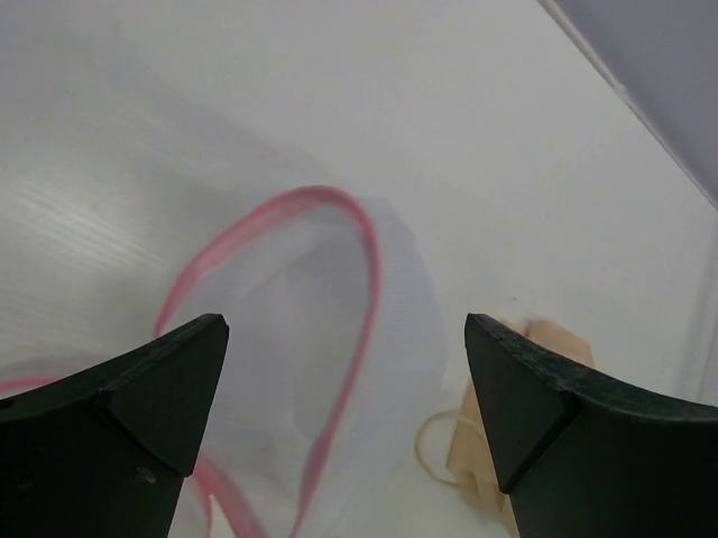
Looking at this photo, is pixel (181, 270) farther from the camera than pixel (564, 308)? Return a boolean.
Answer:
False
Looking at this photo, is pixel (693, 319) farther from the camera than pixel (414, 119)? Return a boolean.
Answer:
True
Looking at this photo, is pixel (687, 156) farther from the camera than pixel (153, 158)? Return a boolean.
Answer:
True
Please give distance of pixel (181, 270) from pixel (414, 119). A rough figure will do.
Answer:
21 cm.
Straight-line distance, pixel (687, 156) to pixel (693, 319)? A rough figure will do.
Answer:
21 cm.
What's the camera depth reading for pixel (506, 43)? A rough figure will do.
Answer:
40 cm.
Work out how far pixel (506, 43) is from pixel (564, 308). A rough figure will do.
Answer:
26 cm.
